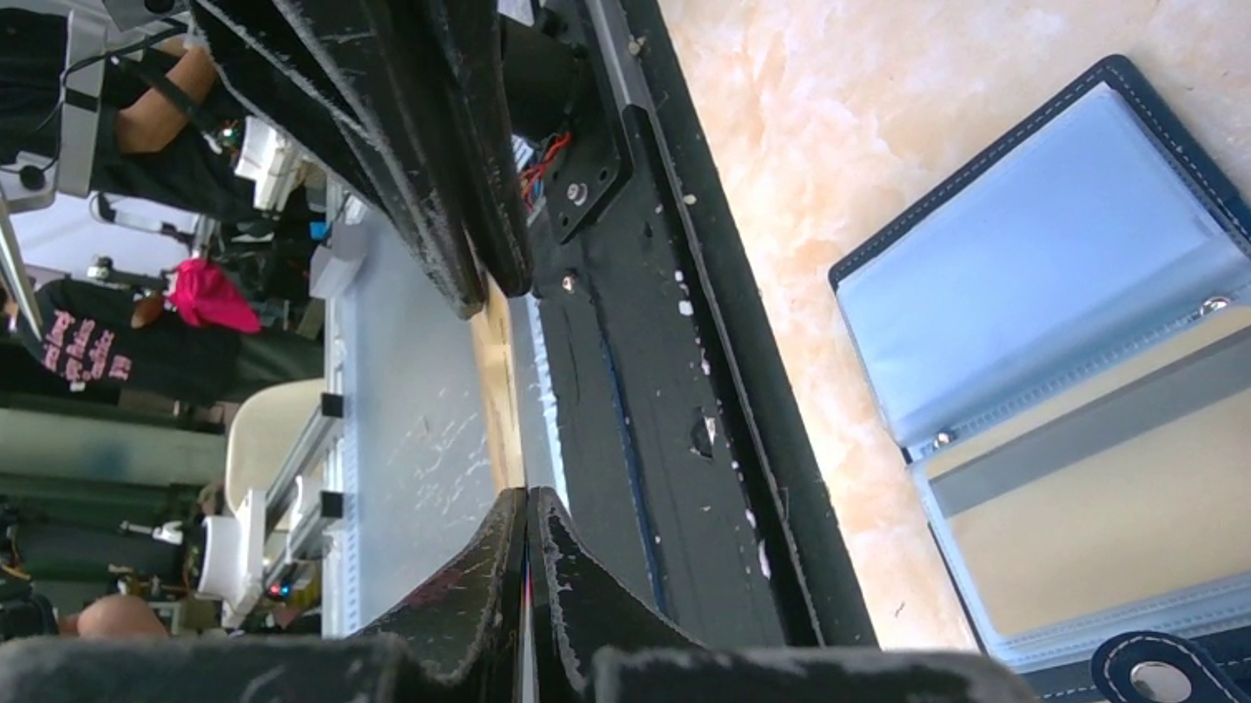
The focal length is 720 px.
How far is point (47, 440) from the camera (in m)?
4.05
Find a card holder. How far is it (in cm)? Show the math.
Location: (1042, 299)
Edges: (992, 145), (1215, 656)
Size in the image = √((1215 - 992)² + (656 - 145)²) = 558 px
Actual size ≈ 15.2 cm
Distance = focal length × actual size / size in the image = 720 × 15.2 / 558 = 19.6 cm
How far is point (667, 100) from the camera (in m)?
0.39
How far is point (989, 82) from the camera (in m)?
0.23
